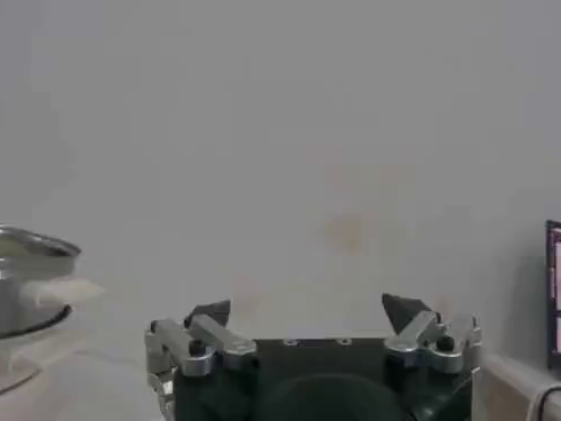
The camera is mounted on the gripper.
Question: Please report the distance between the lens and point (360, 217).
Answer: approximately 692 mm

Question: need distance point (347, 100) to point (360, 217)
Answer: approximately 223 mm

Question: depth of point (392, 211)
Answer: approximately 691 mm

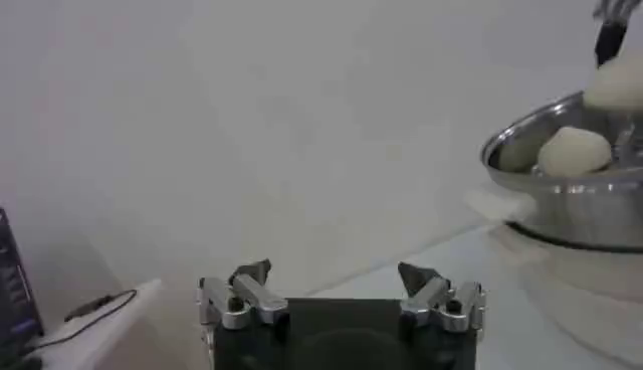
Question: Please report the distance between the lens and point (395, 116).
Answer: approximately 632 mm

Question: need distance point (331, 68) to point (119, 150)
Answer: approximately 458 mm

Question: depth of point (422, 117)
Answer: approximately 630 mm

